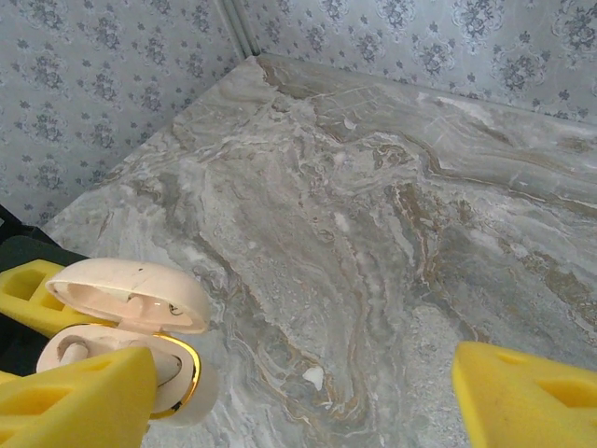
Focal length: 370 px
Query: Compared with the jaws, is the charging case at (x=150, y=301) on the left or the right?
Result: Left.
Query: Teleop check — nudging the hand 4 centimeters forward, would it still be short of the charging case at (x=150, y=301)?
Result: No.
